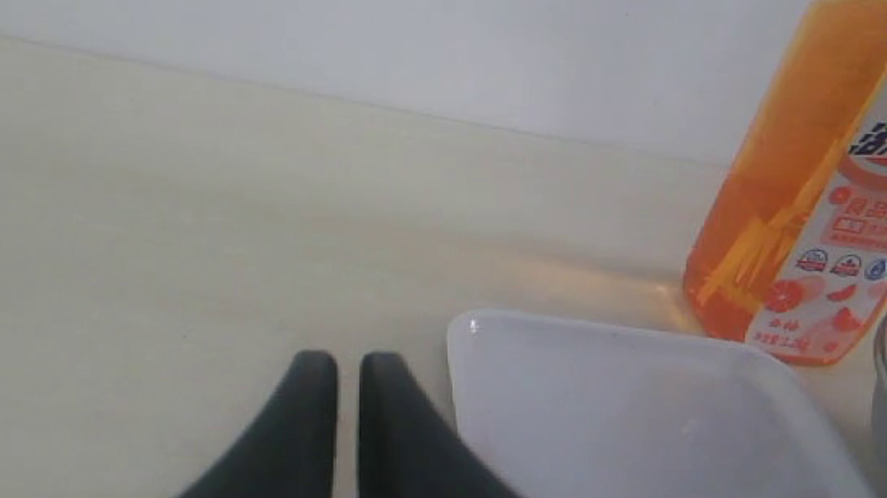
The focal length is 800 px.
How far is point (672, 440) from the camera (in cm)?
38.5
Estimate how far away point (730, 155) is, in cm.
69.6
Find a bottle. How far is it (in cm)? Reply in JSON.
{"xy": [786, 263], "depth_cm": 41.4}
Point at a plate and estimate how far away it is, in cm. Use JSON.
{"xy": [681, 451], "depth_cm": 38.0}
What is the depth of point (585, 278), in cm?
49.7
